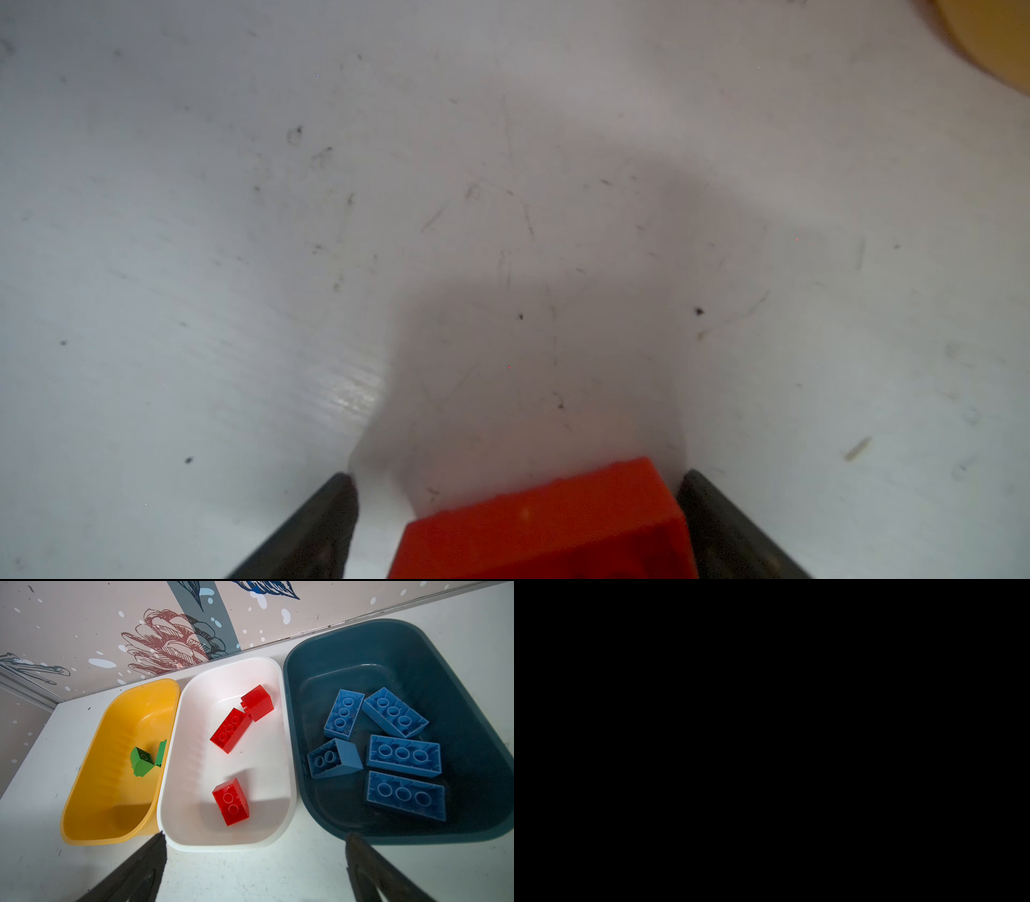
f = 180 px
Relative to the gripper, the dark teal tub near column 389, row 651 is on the right.
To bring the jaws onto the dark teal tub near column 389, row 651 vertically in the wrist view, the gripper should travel 7.7 cm up.
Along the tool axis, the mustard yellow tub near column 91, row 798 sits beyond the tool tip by 15.6 cm.
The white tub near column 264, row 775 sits 16.2 cm from the gripper's fingertips.
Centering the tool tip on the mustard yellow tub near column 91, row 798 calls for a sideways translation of 25.8 cm left.
